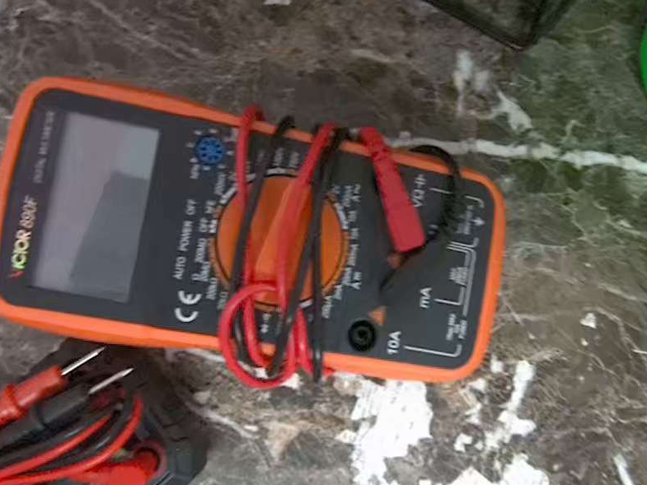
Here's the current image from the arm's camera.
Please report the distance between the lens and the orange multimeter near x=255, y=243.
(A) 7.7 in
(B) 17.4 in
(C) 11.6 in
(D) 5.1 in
(A) 7.7 in
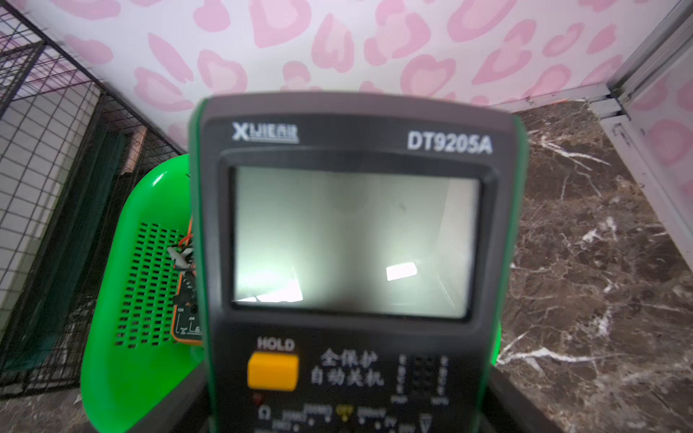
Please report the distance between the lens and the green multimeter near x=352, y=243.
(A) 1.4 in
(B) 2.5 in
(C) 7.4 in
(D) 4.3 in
(B) 2.5 in
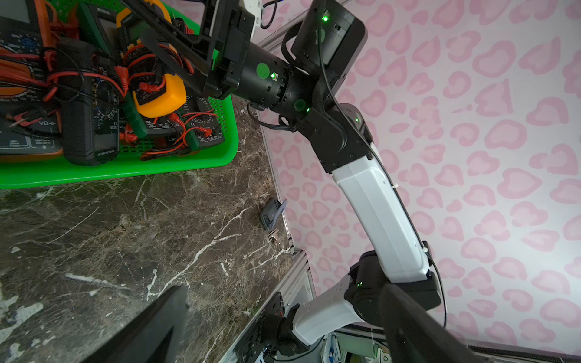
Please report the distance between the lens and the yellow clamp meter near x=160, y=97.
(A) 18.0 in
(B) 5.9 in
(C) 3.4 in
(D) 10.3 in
(D) 10.3 in
